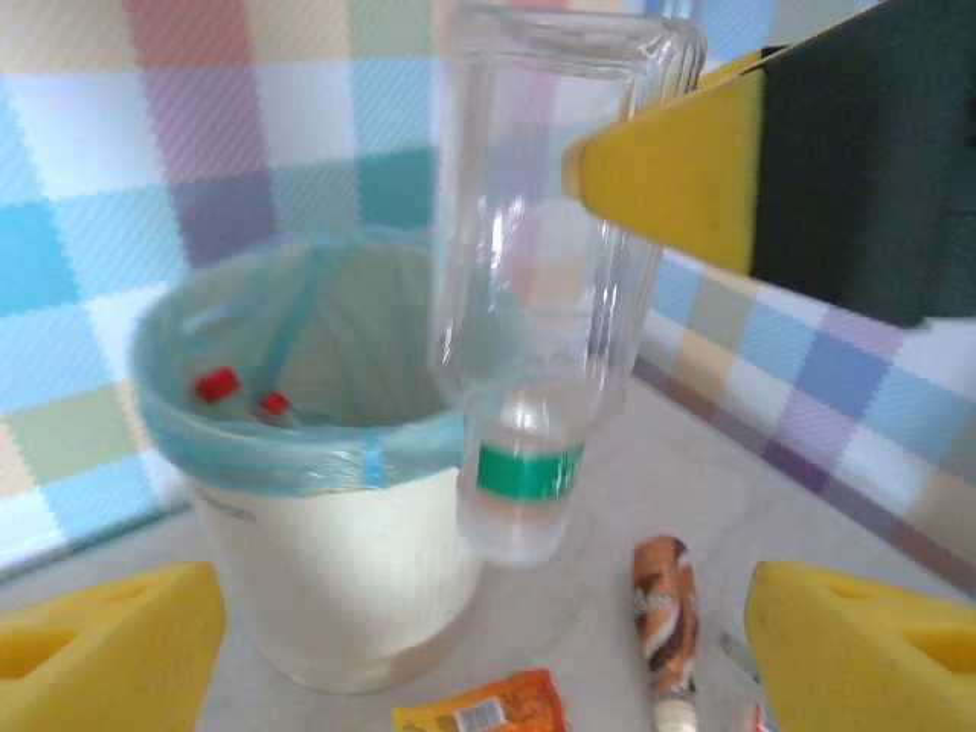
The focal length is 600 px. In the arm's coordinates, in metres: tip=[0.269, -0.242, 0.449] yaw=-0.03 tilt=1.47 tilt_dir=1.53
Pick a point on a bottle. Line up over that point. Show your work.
Bottle: pixel (540, 288)
Going straight down, the gripper lands: below the picture
Gap right in the picture ≈ 0.012 m
Gap up in the picture ≈ 0.066 m
Picture right, in the arm's axes = (cos(yaw), sin(yaw)) = (cos(-0.03), sin(-0.03)) = (1.000, -0.030)
Picture up, in the arm's axes = (-sin(yaw), cos(yaw)) = (0.030, 1.000)
Move = gap right × picture right + gap up × picture up = 0.012 × (1.000, -0.030) + 0.066 × (0.030, 1.000) = (0.014, 0.066) m
New position = tip + move = (0.269, -0.242) + (0.014, 0.066) = (0.283, -0.176) m
Distance to move = √(0.014² + 0.066²) = 0.067 m
Already lined up (within 0.02 m)? 0.067 ≥ 0.02, so no
